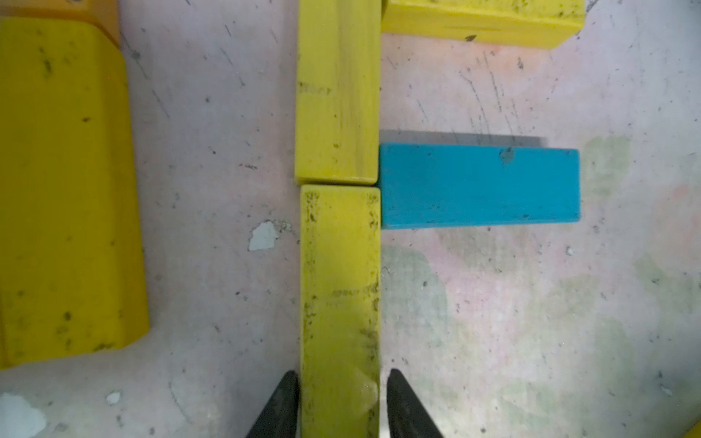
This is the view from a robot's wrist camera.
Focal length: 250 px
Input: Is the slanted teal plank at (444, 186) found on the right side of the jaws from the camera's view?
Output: Yes
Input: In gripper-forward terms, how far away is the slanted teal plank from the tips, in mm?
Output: The slanted teal plank is 28 millimetres ahead.
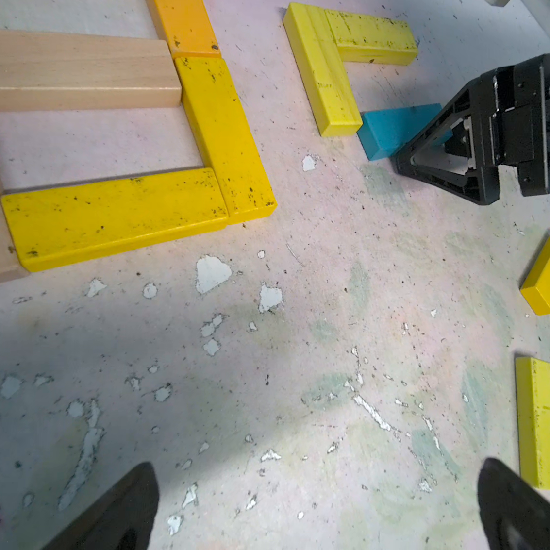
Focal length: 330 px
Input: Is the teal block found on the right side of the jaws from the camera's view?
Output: Yes
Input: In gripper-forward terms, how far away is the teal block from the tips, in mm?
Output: The teal block is 203 millimetres ahead.
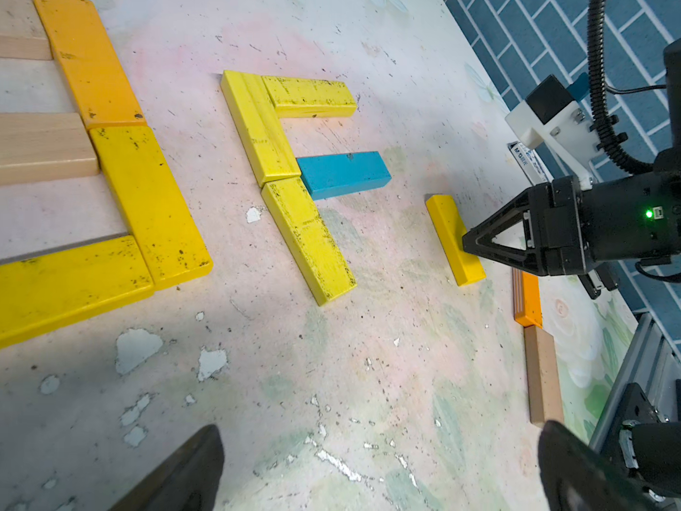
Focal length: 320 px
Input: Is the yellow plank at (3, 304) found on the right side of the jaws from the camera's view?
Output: No
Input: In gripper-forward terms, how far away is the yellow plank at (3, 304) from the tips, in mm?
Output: The yellow plank at (3, 304) is 44 millimetres ahead.
